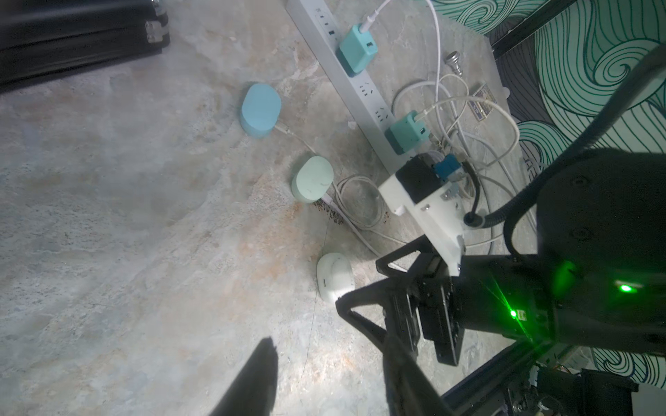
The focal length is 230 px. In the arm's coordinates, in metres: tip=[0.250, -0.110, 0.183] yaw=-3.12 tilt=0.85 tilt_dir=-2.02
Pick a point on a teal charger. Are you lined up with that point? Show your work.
Teal charger: pixel (357, 49)
Going straight down, the gripper lands at: (251, 304)
Gap right in the image: about 0.097 m
Gap up in the image: about 0.295 m
Image right, in the arm's axes = (cos(yaw), sin(yaw)) = (cos(-3.12), sin(-3.12)) = (-1.000, -0.022)
Image up, in the arm's axes = (-sin(yaw), cos(yaw)) = (0.022, -1.000)
Move = gap right * image right + gap up * image up = 0.097 * (-1.000, -0.022) + 0.295 * (0.022, -1.000) = (-0.091, -0.297) m
New position = tip + move = (0.250, -0.110) + (-0.091, -0.297) = (0.159, -0.407) m
Distance to move = sqrt((-0.091)^2 + (-0.297)^2) = 0.311 m
Lined up (within 0.02 m)? 0.311 >= 0.02, so no
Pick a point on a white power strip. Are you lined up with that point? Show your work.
White power strip: pixel (310, 15)
Going straight down, the gripper lands at: (251, 304)
Gap right in the image: about 0.046 m
Gap up in the image: about 0.363 m
Image right, in the arm's axes = (cos(yaw), sin(yaw)) = (cos(-3.12), sin(-3.12)) = (-1.000, -0.022)
Image up, in the arm's axes = (-sin(yaw), cos(yaw)) = (0.022, -1.000)
Move = gap right * image right + gap up * image up = 0.046 * (-1.000, -0.022) + 0.363 * (0.022, -1.000) = (-0.038, -0.364) m
New position = tip + move = (0.250, -0.110) + (-0.038, -0.364) = (0.212, -0.474) m
Distance to move = sqrt((-0.038)^2 + (-0.364)^2) = 0.366 m
Lined up (within 0.02 m)? 0.366 >= 0.02, so no
